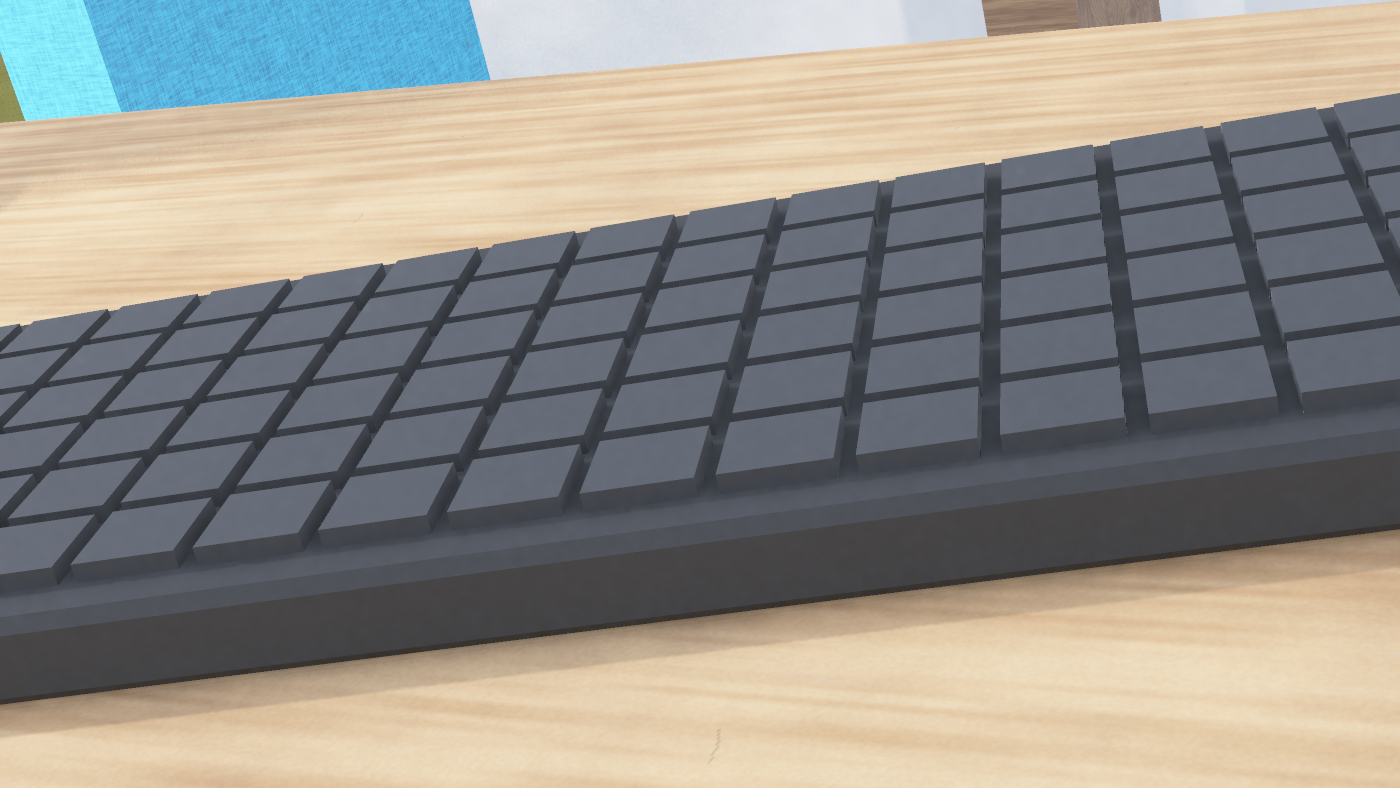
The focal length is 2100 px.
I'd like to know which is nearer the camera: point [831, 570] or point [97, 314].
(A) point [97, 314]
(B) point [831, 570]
(B) point [831, 570]
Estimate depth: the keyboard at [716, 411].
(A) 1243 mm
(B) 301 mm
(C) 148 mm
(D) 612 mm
(B) 301 mm
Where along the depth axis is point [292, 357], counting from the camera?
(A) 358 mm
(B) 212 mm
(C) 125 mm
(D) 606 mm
(A) 358 mm
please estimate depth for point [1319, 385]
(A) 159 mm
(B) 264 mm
(B) 264 mm
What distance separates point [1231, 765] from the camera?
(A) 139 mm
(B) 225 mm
(B) 225 mm
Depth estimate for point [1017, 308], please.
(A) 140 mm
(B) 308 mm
(B) 308 mm
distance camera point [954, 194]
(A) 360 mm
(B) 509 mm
(A) 360 mm
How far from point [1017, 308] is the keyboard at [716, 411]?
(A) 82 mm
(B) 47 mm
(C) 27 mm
(B) 47 mm
